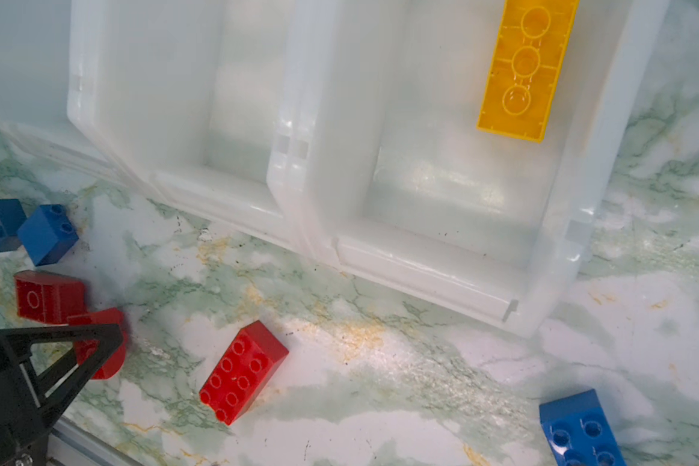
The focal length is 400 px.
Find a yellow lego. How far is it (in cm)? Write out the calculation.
Location: (542, 2)
Opposite edges: (495, 48), (562, 64)
Apparent size = √((562 - 495)² + (64 - 48)²) = 69 px
Physical size ≈ 3.1 cm
Depth = focal length × physical size / apparent size = 400 × 3.1 / 69 = 18.0 cm
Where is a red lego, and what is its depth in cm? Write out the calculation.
Location: (249, 362)
Opposite edges: (213, 410), (270, 333)
Apparent size = √((270 - 213)² + (410 - 333)²) = 96 px
Physical size ≈ 6.6 cm
Depth = focal length × physical size / apparent size = 400 × 6.6 / 96 = 27.5 cm
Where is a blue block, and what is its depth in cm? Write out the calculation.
Location: (578, 432)
Opposite edges: (557, 463), (615, 439)
Apparent size = √((615 - 557)² + (463 - 439)²) = 63 px
Physical size ≈ 3.2 cm
Depth = focal length × physical size / apparent size = 400 × 3.2 / 63 = 20.3 cm
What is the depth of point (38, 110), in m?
0.288
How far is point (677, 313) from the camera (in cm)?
20.5
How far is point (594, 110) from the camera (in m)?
0.137
